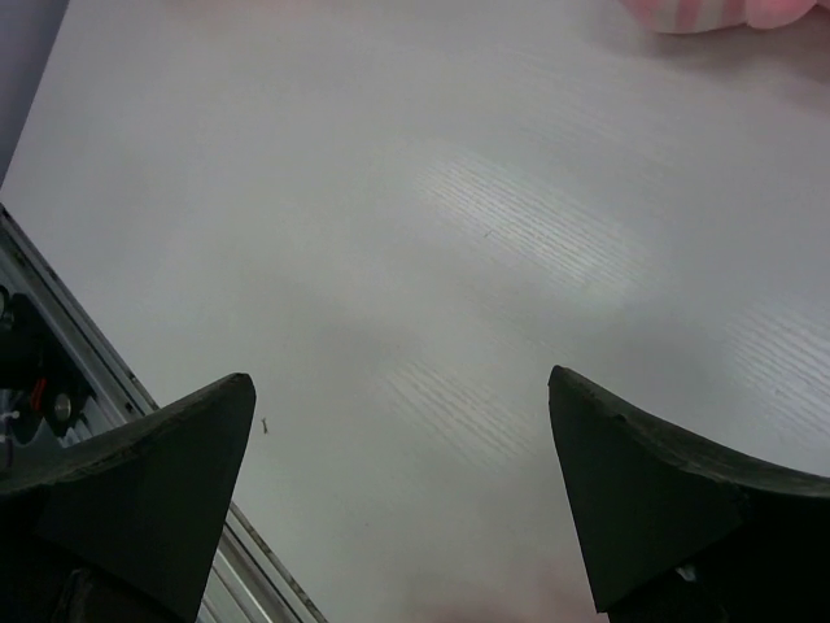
Q: lateral offset of the pink striped animal from the end effector's fingertips. -> 139mm right
Let me know the depth of the pink striped animal. -> 243mm
